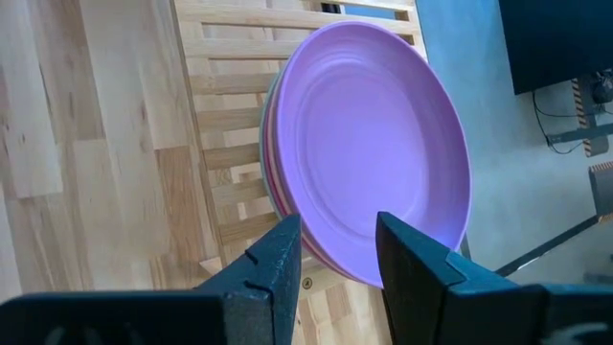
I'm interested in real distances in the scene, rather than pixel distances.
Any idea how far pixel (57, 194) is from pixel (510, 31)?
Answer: 8.4 feet.
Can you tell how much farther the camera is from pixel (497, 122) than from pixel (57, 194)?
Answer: 5.7 feet.
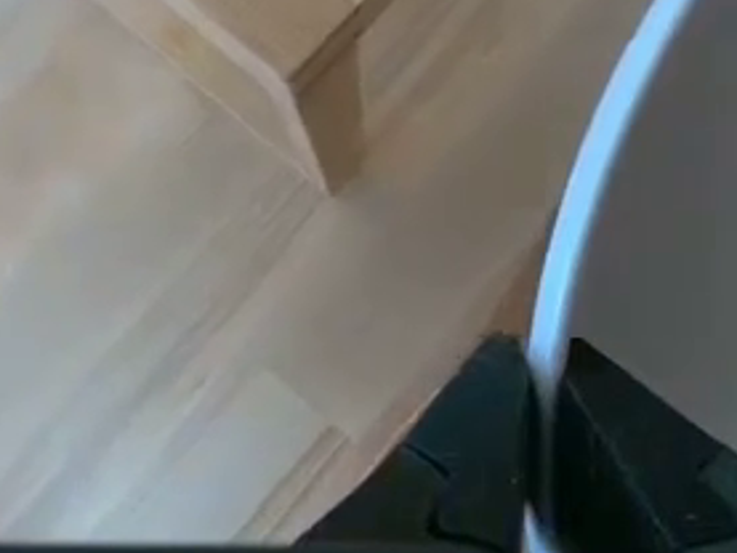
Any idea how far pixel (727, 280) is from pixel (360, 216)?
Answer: 0.7 feet.
